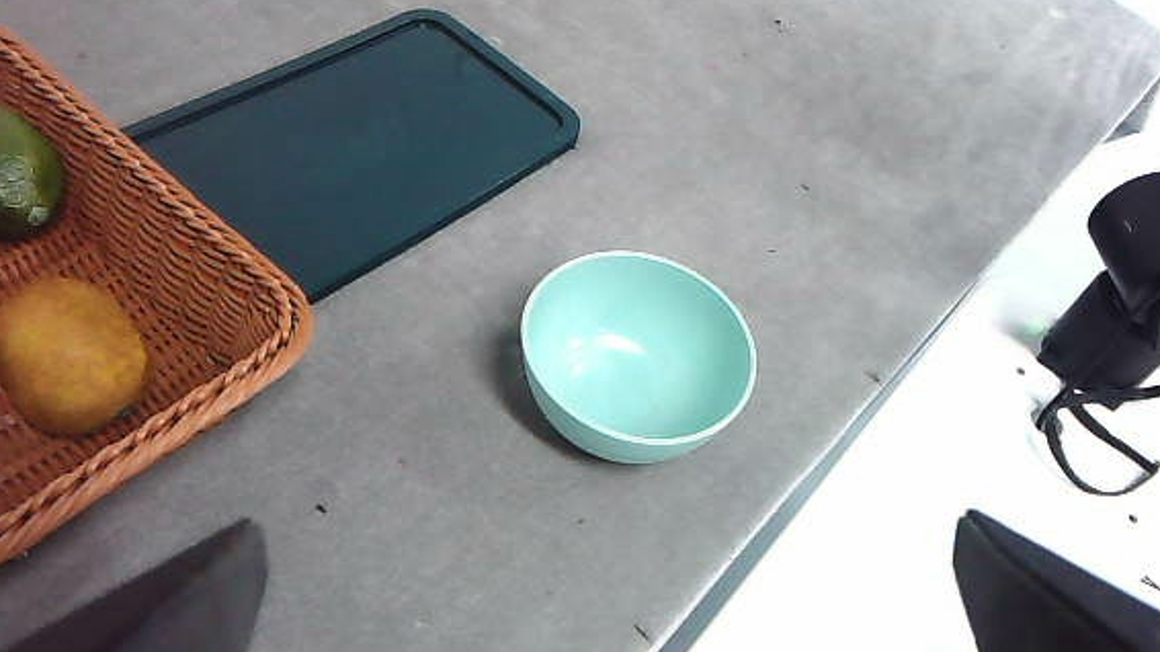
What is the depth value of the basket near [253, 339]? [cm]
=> 43.2
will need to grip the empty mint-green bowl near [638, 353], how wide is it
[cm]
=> 11.8
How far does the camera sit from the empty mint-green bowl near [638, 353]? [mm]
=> 519
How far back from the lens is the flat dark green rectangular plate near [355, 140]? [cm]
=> 57.9
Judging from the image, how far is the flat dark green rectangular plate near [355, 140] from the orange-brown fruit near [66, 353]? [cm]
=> 23.5
